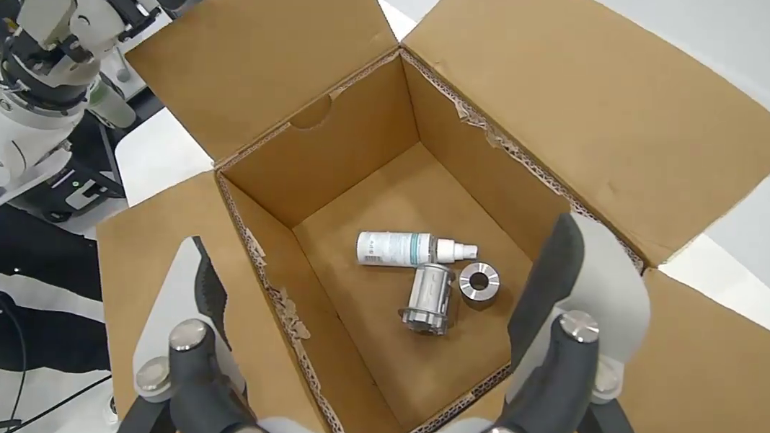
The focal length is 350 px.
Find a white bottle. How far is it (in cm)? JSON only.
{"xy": [377, 248], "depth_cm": 39.9}
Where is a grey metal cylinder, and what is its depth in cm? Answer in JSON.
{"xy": [425, 313], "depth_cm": 34.9}
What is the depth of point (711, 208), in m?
0.210
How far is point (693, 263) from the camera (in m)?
0.354
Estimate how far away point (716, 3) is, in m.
1.221
